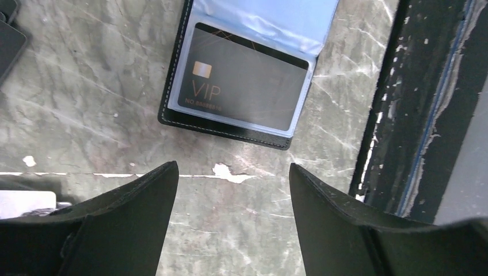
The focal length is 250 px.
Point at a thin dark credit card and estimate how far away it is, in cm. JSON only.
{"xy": [244, 79], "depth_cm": 17.1}
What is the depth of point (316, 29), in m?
0.175
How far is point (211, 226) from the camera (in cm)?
20.9
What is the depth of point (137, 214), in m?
0.092
